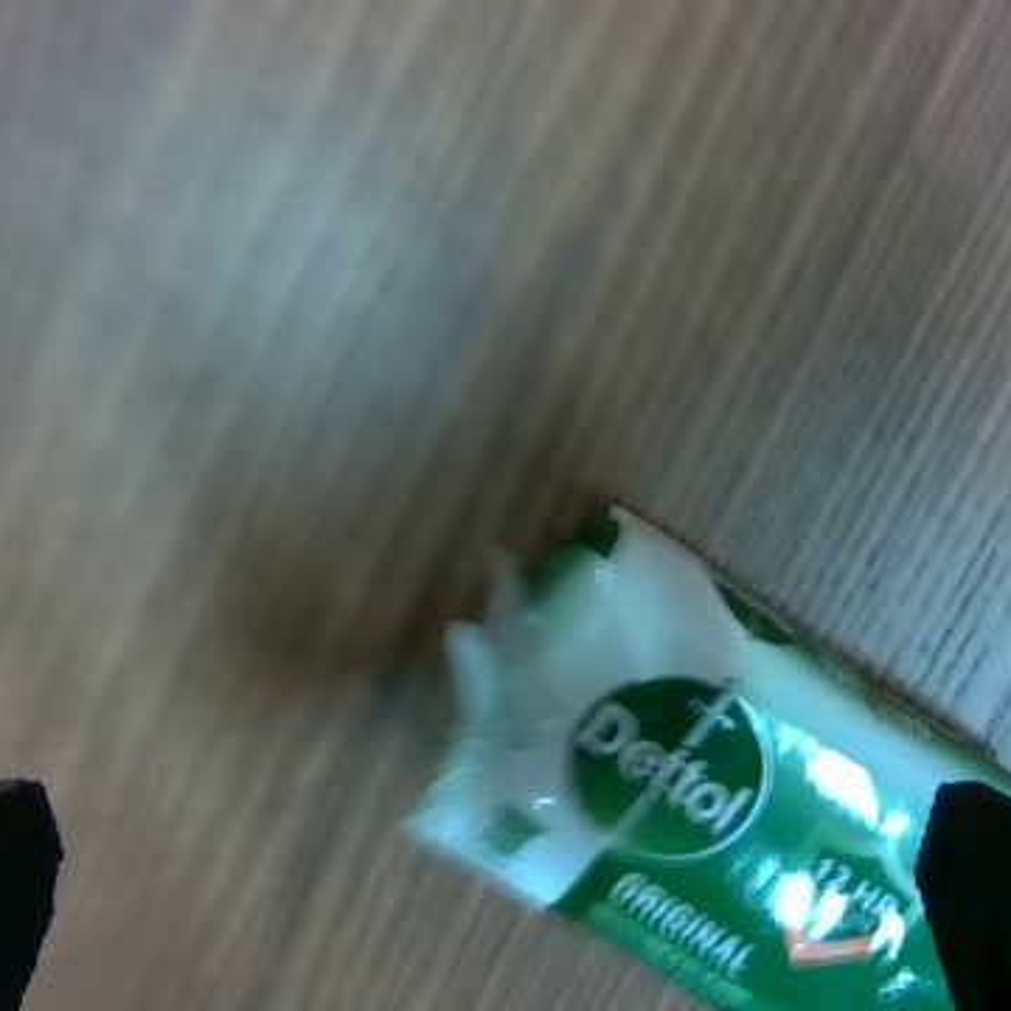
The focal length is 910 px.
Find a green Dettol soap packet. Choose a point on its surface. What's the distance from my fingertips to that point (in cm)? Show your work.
Where the fingertips would meet: pixel (473, 836), depth ≈ 9.5 cm
Green Dettol soap packet: pixel (686, 784), depth ≈ 12.9 cm
Ahead = object depth - fingertip depth = 12.9 - 9.5 = 3.4 cm
Right of the fingertips ≈ 3.0 cm
Down from the fingertips ≈ 0.5 cm
Total distance = √(ahead² + right² + down²) = √(3.4² + 3.0² + 0.5²) = 4.6 cm
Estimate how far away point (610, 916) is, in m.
0.135
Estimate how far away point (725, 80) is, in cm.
14.0
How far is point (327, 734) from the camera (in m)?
0.164
